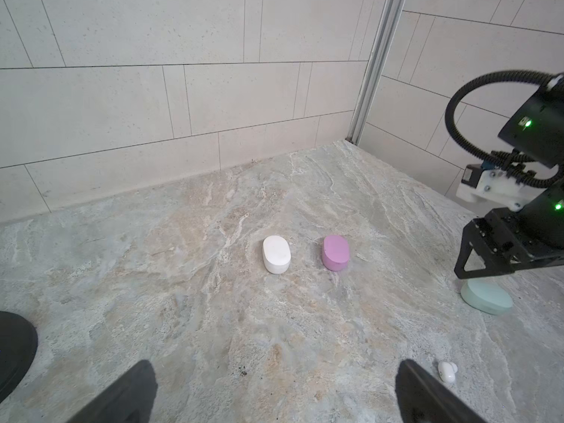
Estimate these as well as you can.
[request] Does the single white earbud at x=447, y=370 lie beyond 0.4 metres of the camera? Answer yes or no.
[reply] No
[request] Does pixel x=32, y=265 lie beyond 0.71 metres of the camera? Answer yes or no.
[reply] No
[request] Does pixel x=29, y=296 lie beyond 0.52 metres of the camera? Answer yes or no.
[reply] No
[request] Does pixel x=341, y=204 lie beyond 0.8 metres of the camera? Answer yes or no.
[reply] No
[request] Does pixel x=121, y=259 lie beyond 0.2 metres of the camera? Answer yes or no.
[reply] Yes
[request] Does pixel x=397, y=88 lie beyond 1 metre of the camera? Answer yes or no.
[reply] No
